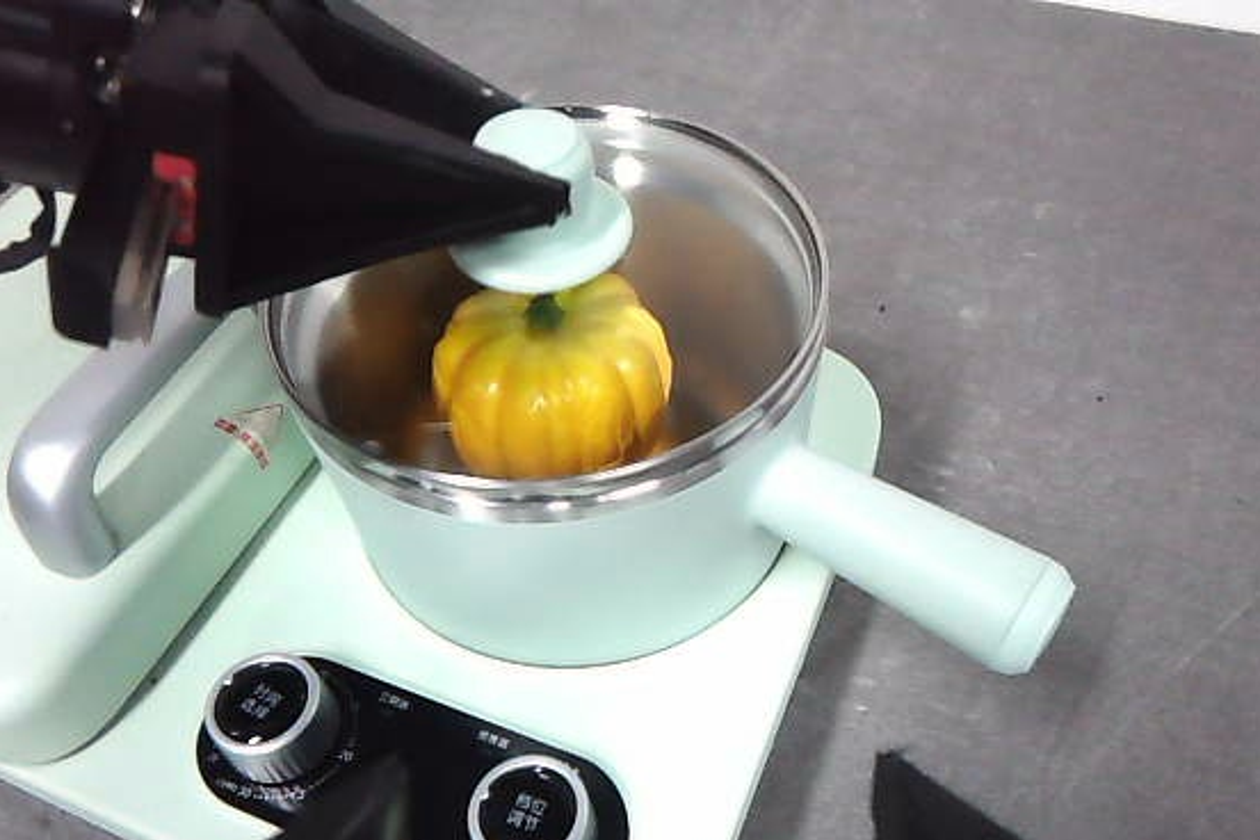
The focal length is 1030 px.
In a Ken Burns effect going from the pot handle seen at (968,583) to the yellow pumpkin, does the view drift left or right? Left.
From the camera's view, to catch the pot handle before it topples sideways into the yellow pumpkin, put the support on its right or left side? Left.
